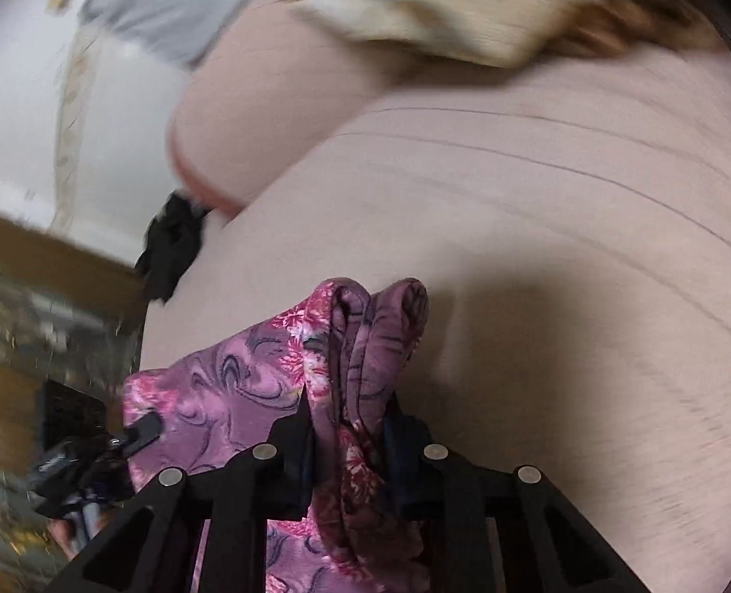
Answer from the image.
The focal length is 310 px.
Give a pixel on a pink bolster, and its distance along the optical axis in cm.
(260,128), 35 centimetres
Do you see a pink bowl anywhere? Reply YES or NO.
NO.
Does the black garment fall at a range of less than 80 centimetres from the camera? Reply YES or NO.
YES.
Please verify whether the lens is less than 7 centimetres from the spot at pixel (491,421). Reply YES or NO.
NO.
From where the camera is, is the spot at pixel (595,297) the more distant one compared to the spot at pixel (293,134)? Reply YES or NO.
NO.
